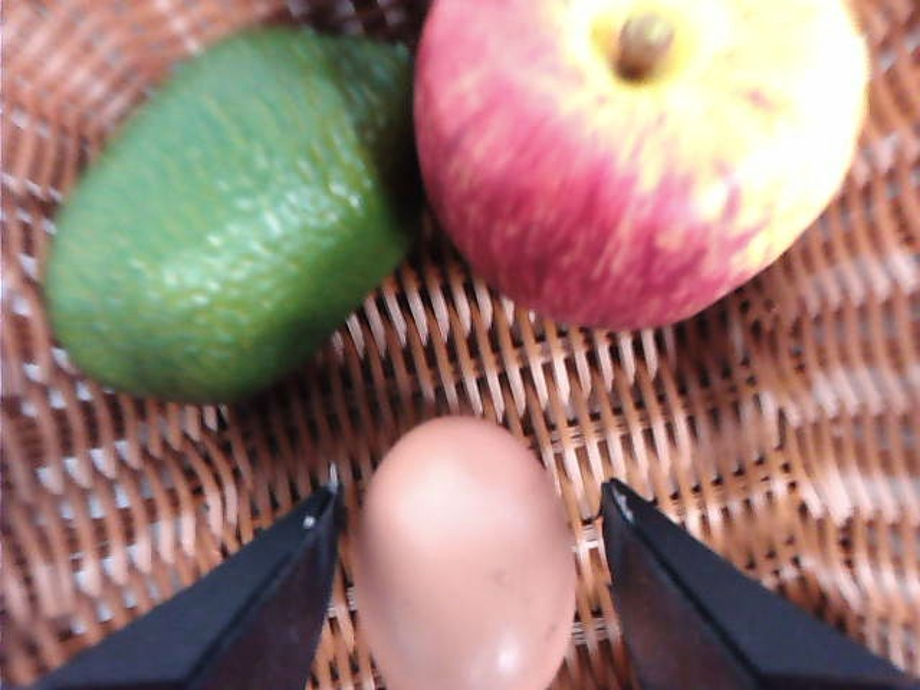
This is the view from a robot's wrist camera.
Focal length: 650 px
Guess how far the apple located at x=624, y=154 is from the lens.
approx. 8.5 centimeters
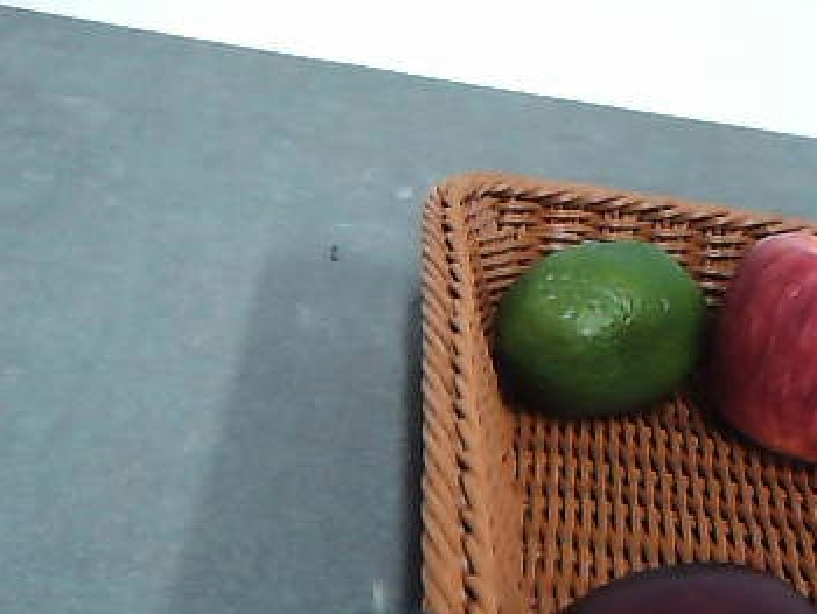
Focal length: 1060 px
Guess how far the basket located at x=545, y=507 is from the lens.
approx. 32.1 centimeters
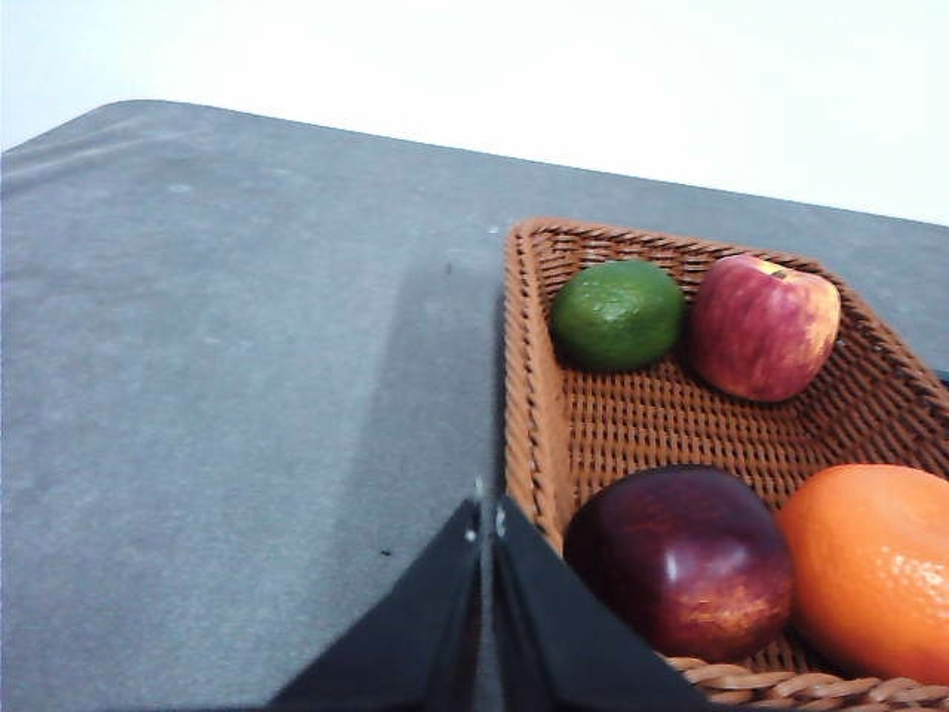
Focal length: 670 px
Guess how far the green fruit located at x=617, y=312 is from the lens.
approx. 33.3 centimeters
